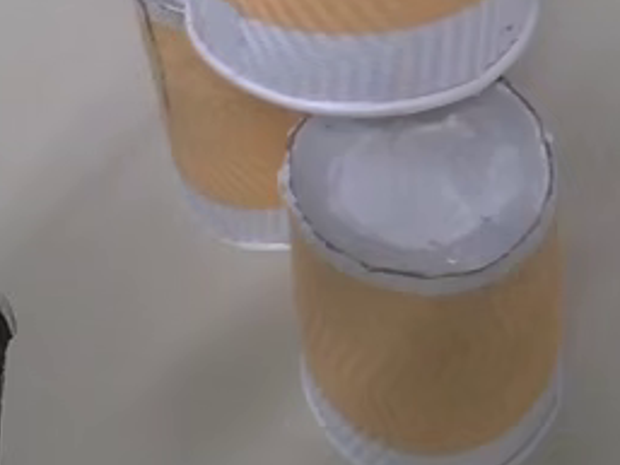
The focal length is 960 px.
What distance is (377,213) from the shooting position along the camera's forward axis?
179 mm

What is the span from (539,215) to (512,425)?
0.064 m

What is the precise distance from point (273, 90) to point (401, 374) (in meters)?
0.066

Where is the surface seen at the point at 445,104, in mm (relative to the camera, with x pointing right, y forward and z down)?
(23, 169, -22)

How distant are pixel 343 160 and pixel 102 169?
132mm

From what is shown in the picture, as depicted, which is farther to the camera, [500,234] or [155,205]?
[155,205]

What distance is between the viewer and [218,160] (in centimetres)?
24.9

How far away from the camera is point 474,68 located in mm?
169

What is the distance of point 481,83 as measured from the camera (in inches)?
6.71

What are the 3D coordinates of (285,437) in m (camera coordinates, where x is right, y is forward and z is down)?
(-0.006, 0.243, 0.052)

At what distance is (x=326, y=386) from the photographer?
0.220m

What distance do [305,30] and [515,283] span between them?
6.2 centimetres

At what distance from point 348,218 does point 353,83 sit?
0.087 ft

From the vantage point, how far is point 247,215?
0.265 m

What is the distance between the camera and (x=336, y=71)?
0.544ft

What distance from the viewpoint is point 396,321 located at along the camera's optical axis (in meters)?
0.184

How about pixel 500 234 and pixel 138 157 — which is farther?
pixel 138 157

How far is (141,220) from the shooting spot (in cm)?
28.2

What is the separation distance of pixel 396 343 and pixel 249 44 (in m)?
0.065

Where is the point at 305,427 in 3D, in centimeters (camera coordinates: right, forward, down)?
(-0.1, 24.4, 5.0)
